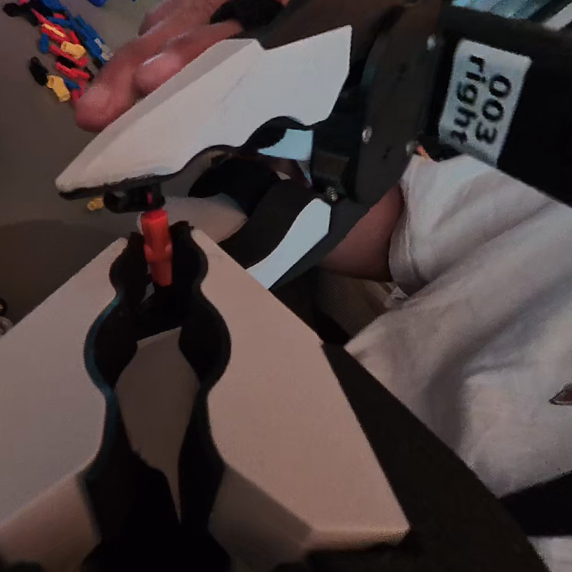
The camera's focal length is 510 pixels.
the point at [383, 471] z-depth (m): 0.08
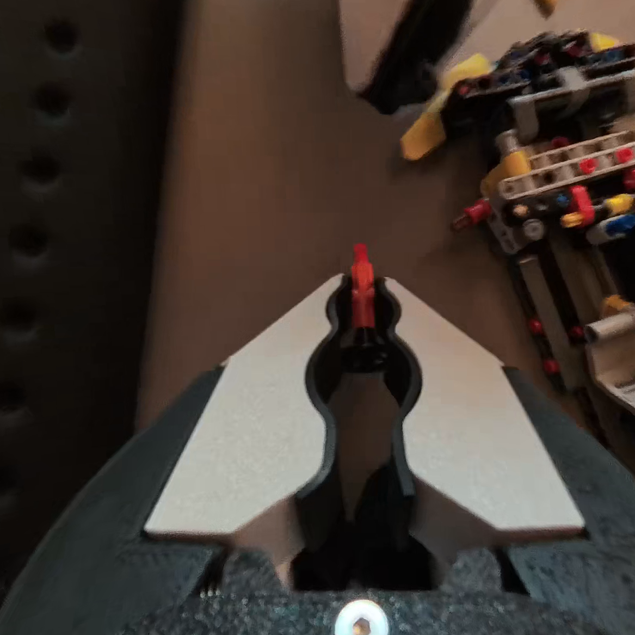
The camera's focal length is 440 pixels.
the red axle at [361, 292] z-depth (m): 0.14
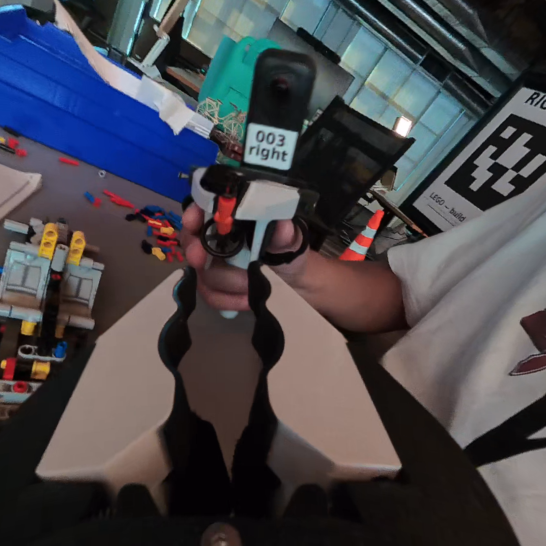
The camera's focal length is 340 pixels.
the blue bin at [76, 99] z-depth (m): 0.40
